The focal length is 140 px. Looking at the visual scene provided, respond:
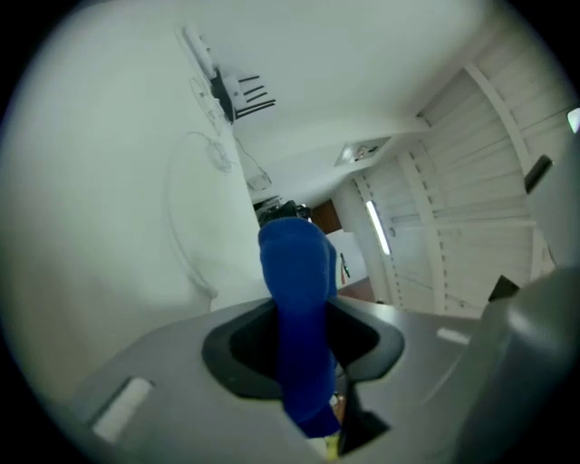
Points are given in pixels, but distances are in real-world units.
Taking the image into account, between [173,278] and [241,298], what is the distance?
0.124m

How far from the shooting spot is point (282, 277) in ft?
0.309

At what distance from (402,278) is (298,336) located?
383.5cm

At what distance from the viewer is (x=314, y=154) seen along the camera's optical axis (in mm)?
1130

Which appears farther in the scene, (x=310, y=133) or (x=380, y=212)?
(x=380, y=212)

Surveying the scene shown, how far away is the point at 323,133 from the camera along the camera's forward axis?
100.9 centimetres

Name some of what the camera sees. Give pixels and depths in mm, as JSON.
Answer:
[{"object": "cloth", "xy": [294, 273], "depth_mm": 94}]

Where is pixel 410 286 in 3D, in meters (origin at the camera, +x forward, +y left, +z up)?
(2.429, -2.630, -1.296)

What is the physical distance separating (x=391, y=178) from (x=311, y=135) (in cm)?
205.5

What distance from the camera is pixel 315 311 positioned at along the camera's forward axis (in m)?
0.090

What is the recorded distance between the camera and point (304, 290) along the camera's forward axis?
9.2 centimetres

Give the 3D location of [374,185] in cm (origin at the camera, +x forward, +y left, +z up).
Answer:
(276.0, -179.1, 102.2)

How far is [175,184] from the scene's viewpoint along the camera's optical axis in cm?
13.5

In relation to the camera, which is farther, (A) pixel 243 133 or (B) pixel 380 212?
(B) pixel 380 212

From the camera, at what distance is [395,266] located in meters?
2.913

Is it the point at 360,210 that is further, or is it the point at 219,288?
the point at 360,210

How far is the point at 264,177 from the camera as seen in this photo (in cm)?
121.4

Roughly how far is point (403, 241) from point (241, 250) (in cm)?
318.8
